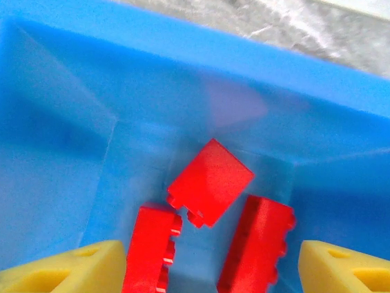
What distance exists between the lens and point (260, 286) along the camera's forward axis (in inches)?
5.62

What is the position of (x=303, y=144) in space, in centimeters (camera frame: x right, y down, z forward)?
(5.2, -0.1, 12.8)

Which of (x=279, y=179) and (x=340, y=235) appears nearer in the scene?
(x=340, y=235)

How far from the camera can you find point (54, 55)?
90mm

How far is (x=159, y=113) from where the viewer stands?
138mm

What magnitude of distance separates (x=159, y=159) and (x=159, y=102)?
6.1 cm

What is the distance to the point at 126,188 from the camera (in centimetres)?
17.0

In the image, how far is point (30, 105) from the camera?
0.283 ft

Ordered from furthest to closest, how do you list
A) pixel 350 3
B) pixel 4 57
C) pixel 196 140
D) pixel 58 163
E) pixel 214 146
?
pixel 350 3, pixel 196 140, pixel 214 146, pixel 58 163, pixel 4 57

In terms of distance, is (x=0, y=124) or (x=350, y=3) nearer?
(x=0, y=124)

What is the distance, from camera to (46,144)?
10.2 cm

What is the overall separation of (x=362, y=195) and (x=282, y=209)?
0.147 feet

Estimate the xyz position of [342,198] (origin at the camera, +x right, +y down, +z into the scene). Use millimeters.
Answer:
(71, 25, 126)

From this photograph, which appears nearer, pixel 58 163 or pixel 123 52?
pixel 123 52

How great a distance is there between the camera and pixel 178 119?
0.472ft

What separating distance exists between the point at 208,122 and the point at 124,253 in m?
0.070

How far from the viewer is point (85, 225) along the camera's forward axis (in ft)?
0.544

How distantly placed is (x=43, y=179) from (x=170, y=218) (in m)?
0.064

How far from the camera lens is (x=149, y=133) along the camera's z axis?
0.568ft

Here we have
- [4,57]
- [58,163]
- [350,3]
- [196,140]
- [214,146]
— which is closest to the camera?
[4,57]

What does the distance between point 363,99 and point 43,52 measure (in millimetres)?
96

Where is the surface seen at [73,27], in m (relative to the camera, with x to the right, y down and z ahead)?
(-0.031, -0.031, 0.072)

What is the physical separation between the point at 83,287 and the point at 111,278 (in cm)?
1.8
